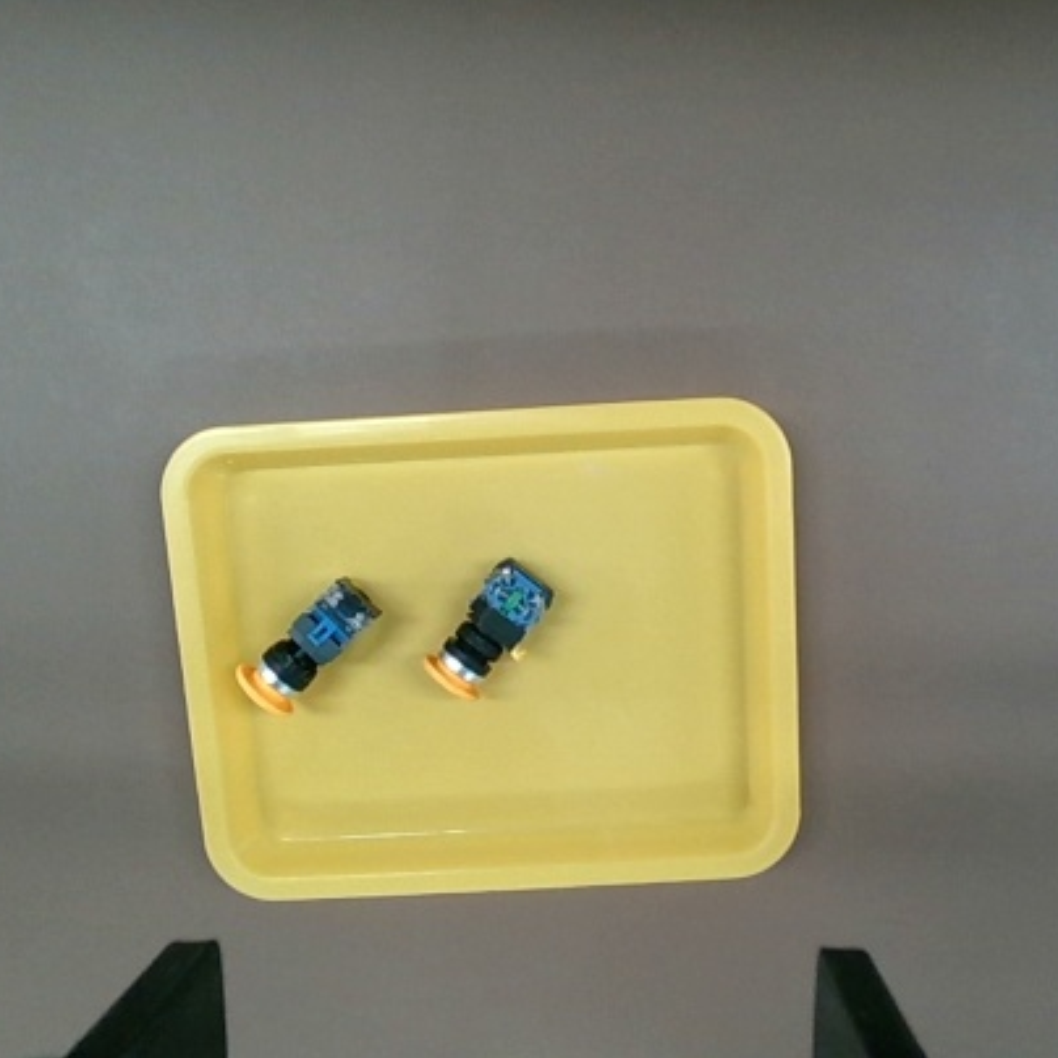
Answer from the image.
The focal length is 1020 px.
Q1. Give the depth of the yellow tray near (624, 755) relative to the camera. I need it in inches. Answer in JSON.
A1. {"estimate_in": 23.0}

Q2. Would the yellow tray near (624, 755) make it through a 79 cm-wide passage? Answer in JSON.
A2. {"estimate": true}

